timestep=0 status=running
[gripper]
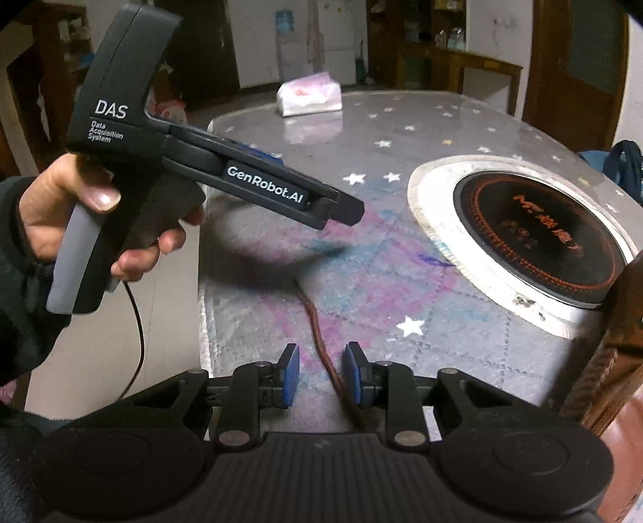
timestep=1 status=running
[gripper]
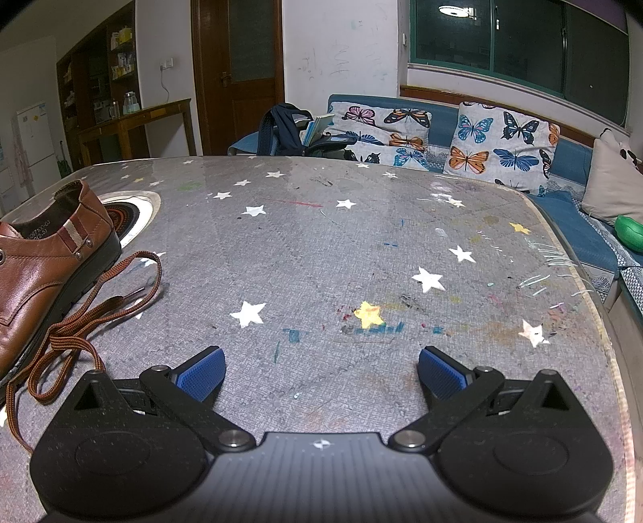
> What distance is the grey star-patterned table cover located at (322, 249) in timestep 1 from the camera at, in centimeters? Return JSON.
{"answer_cm": 23.9}
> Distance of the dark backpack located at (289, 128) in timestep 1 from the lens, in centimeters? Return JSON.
{"answer_cm": 109.6}
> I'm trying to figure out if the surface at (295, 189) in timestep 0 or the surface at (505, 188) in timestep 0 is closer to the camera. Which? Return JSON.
{"answer": "surface at (295, 189) in timestep 0"}
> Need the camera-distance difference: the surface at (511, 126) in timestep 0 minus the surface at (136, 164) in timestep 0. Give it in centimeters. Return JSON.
{"answer_cm": 37.9}
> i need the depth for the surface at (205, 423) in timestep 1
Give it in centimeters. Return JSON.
{"answer_cm": 6.0}
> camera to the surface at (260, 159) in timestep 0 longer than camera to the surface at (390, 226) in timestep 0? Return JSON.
{"answer": false}
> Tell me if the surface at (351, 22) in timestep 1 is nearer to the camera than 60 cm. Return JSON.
{"answer": false}
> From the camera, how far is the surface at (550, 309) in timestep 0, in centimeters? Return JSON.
{"answer_cm": 18.6}
